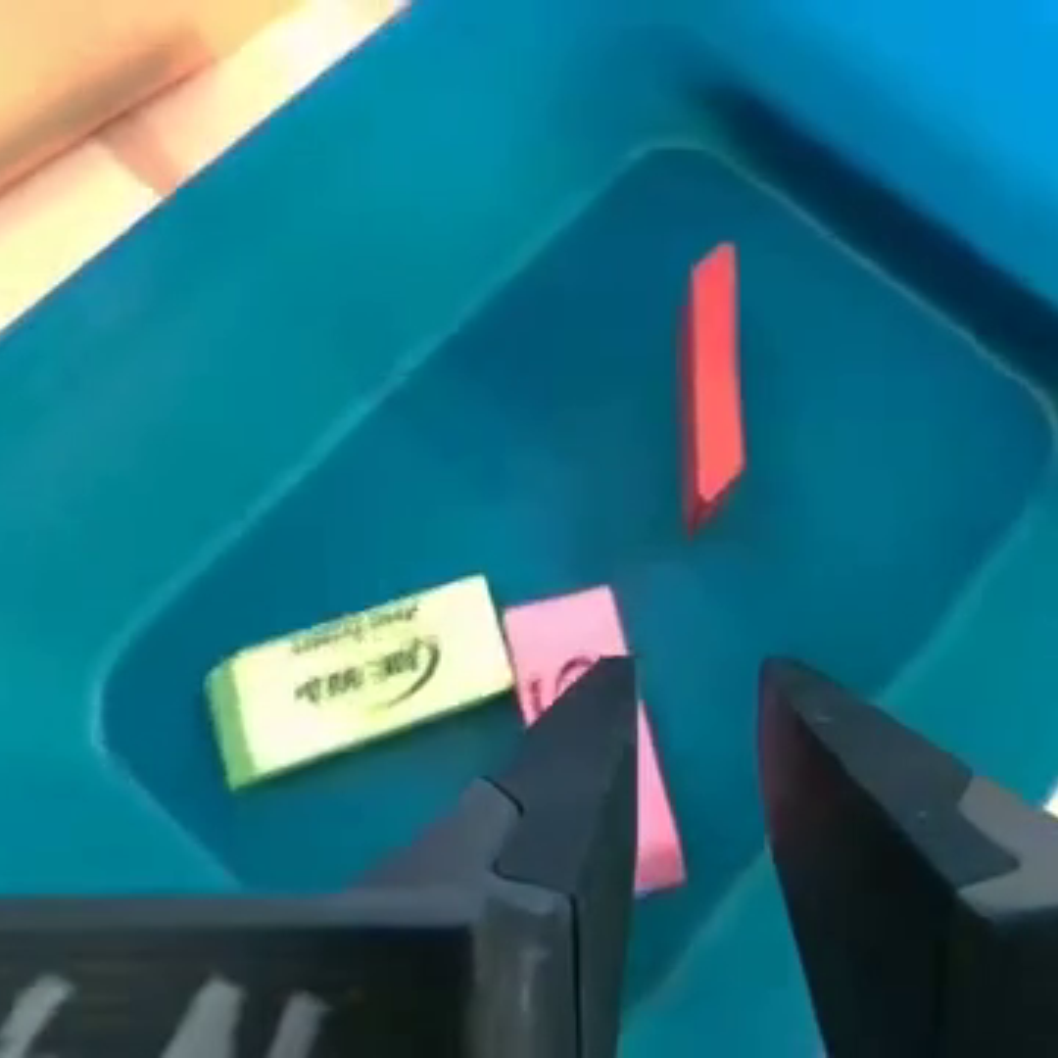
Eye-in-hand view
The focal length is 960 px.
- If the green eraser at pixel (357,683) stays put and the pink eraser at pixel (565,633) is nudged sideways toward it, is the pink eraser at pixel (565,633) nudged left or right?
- left
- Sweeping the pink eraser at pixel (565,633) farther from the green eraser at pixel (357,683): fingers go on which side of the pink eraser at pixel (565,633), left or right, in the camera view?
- left
